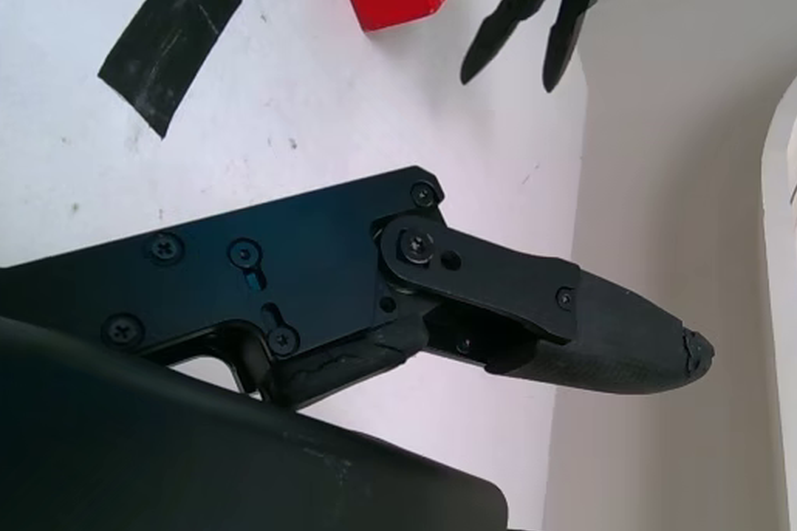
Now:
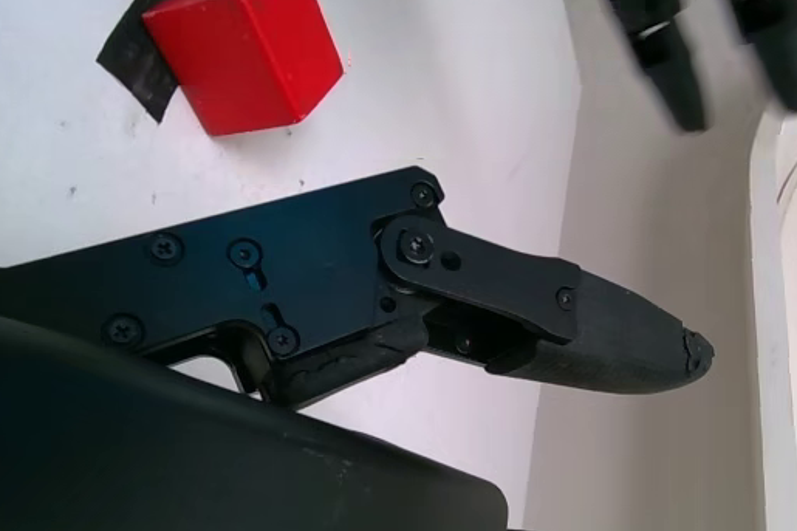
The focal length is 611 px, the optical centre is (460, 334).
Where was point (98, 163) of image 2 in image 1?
[99, 178]
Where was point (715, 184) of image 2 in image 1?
[727, 187]
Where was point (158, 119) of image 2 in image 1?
[161, 134]
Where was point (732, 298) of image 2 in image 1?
[747, 301]
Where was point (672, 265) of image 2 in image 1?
[685, 269]
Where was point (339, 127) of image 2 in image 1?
[344, 137]
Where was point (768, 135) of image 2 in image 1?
[780, 135]
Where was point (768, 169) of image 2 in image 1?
[781, 170]
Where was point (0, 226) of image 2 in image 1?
[1, 243]
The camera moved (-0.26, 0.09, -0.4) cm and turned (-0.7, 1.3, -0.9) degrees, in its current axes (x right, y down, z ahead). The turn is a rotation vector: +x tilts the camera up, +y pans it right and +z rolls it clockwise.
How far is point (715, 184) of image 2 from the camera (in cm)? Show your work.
Match in image 1: (727, 187)
Lens distortion: small
Corrected for the turn = (727, 187) rotated by (0.7, -1.3, 0.9) degrees = (714, 185)
Parallax in x = 714 - 715 = -1 px, too small to triangulate
Estimated depth: about 76.3 cm
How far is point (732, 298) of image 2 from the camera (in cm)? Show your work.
Match in image 1: (747, 301)
Lens distortion: small
Corrected for the turn = (747, 301) rotated by (0.7, -1.3, 0.9) degrees = (731, 298)
Parallax in x = 731 - 732 = -1 px, too small to triangulate
Estimated depth: about 67.6 cm
